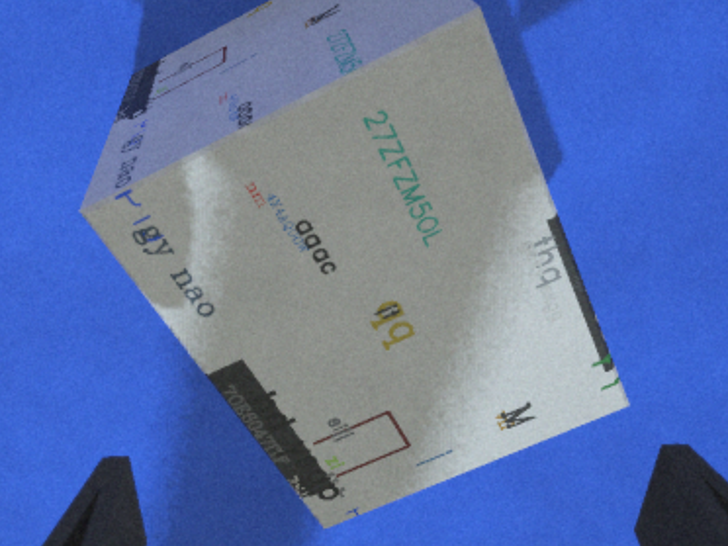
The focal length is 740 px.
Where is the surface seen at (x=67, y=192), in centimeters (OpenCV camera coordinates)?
(-7.8, -2.1, 18.8)

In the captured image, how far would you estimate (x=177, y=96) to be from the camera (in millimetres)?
141

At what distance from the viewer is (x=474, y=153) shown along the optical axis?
0.393ft

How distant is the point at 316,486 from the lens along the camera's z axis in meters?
0.157

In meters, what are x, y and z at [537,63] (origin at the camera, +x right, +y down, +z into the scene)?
(0.044, -0.053, 0.189)

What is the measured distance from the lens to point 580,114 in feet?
0.652

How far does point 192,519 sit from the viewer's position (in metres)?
0.263

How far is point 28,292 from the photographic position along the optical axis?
7.99 inches

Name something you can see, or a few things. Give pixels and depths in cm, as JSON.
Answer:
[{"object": "box", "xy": [355, 235], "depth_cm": 12.5}]

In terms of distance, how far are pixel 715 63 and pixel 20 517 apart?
25.6 centimetres

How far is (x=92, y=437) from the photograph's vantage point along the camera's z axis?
23.6cm

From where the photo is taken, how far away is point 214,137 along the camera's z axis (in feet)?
0.375

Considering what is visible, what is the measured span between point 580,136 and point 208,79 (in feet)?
0.353
